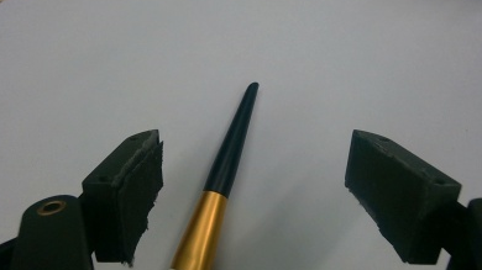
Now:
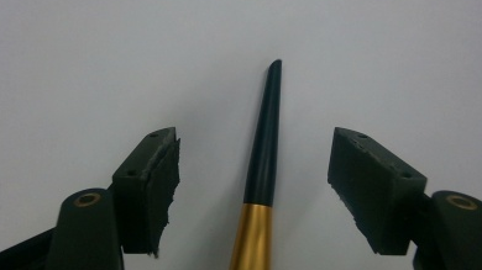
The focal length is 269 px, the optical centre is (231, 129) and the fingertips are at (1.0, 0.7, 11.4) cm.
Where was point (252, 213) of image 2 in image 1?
[208, 199]
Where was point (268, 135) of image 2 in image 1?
[235, 138]
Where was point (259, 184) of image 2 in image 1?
[220, 175]
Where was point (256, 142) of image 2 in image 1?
[224, 142]
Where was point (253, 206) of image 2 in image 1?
[210, 194]
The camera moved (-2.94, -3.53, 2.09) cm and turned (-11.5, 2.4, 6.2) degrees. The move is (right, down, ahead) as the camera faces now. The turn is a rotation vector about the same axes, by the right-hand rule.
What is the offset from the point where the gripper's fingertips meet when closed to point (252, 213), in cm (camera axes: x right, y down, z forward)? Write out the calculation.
Match in image 1: (208, 199)
Lens distortion: small
Without the rotation = (208, 199) rotated by (11.5, -2.4, -6.2) degrees = (202, 146)
Parallax in y = 146 - 213 = -67 px
Pixels from centre = 146 - 129 = 17 px
Depth = (focal length × move down - pixels from centre × move ahead) / parallax = (269 × (-3.53) - 17 × 2.09) / (-67) = (-949.57 - 35.53) / (-67) = -985.1 / (-67) = 14.7 cm
Right of the camera = (x - centre x) × depth / focal length = (252 - 231) × 14.7 / 269 = 1.1 cm
Down from the camera = (y - centre y) × depth / focal length = (213 - 129) × 14.7 / 269 = 4.6 cm
From the fingertips = (right, down, depth) - fingertips = (1.1, 4.6, 14.7) - (1.0, 0.7, 11.4) = (0.1, 3.9, 3.3) cm
Would the fingertips close on that exact spot? no
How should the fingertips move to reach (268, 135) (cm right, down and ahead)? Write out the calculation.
Match in image 1: (235, 138)
Lens distortion: small
Without the rotation = (235, 138) rotated by (11.5, -2.4, -6.2) degrees = (222, 84)
Parallax in y = 84 - 135 = -51 px
Pixels from centre = 84 - 129 = -45 px
Depth = (focal length × move down - pixels from centre × move ahead) / parallax = (269 × (-3.53) - (-45) × 2.09) / (-51) = (-949.57 - (-94.05)) / (-51) = -855.52 / (-51) = 16.8 cm
Right of the camera = (x - centre x) × depth / focal length = (268 - 231) × 16.8 / 269 = 2.3 cm
Down from the camera = (y - centre y) × depth / focal length = (135 - 129) × 16.8 / 269 = 0.4 cm
From the fingertips = (right, down, depth) - fingertips = (2.3, 0.4, 16.8) - (1.0, 0.7, 11.4) = (1.3, -0.3, 5.4) cm
Would the fingertips close on that exact spot? no
